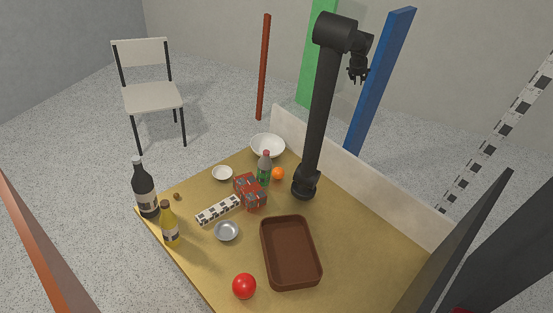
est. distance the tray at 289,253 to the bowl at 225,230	0.9 feet
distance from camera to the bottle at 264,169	4.4 feet
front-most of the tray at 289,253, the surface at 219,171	the tray at 289,253
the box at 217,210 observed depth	4.2 feet
